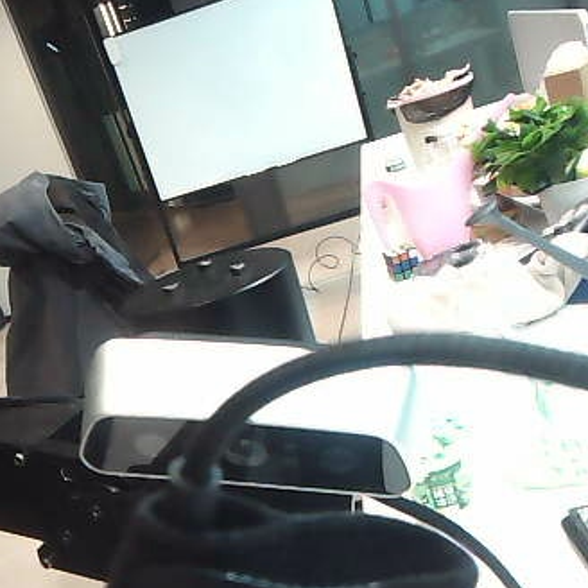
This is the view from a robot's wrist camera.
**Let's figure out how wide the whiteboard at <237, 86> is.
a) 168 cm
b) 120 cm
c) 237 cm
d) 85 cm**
b)

